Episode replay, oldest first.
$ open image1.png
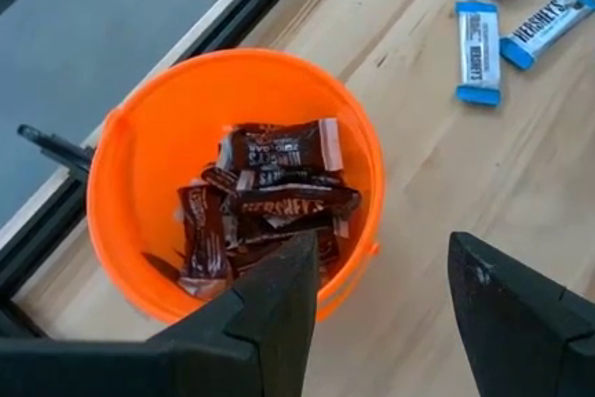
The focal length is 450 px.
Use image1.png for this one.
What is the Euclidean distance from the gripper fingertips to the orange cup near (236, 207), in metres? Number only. 0.152
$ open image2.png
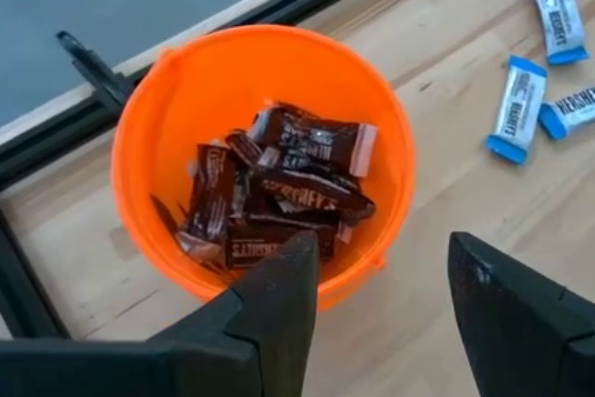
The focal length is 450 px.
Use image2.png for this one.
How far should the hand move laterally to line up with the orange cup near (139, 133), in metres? left by 0.118
